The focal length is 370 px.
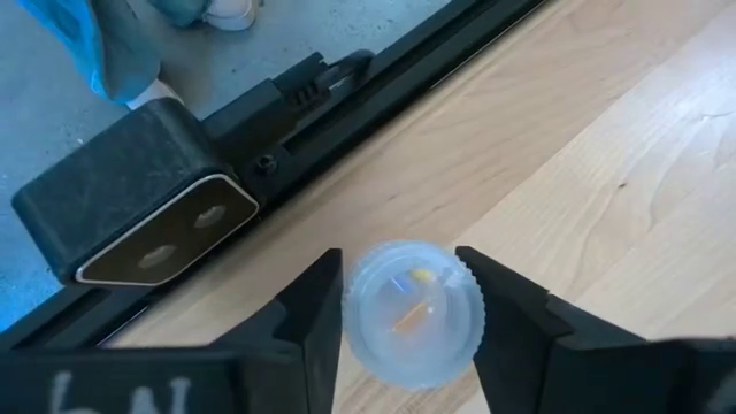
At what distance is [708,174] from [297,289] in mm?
175

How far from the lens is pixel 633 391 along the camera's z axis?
0.05 metres

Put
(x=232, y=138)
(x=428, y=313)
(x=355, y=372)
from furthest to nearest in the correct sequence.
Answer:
(x=355, y=372), (x=232, y=138), (x=428, y=313)

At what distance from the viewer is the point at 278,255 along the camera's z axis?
142 millimetres

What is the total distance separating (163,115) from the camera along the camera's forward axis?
0.09m

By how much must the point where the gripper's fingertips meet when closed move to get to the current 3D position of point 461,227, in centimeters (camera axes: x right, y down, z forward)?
(2.7, -0.9, 3.6)

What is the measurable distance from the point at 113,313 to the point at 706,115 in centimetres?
25.0

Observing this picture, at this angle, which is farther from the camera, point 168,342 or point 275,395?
point 168,342

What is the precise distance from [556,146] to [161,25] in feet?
0.60

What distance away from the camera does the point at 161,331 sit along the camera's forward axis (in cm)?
13.7

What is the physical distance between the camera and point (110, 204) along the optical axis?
8.7cm

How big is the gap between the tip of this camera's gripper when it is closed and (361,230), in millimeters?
38

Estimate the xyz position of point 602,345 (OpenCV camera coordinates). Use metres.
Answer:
(0.037, 0.022, 0.057)

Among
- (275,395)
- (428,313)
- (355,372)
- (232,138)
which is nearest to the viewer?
(275,395)

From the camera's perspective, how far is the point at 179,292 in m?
0.14

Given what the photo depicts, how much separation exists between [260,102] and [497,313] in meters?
0.08

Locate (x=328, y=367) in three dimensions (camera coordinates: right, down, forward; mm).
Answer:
(-9, 37, 84)

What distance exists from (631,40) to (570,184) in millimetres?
73

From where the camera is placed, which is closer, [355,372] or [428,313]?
[428,313]

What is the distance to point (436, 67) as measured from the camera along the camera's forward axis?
0.15 m

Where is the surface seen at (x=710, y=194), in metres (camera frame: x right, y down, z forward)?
(0.141, -0.004, 0.150)

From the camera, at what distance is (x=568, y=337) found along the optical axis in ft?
0.20

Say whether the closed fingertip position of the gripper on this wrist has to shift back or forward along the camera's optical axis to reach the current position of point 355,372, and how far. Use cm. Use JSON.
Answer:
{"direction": "forward", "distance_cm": 2.7}

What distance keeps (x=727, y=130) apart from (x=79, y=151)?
0.23 meters

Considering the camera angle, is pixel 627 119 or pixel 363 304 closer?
pixel 363 304

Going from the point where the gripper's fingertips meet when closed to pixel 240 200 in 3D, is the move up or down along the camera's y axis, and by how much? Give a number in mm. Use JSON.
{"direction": "up", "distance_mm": 20}

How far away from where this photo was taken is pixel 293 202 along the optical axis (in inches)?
5.73
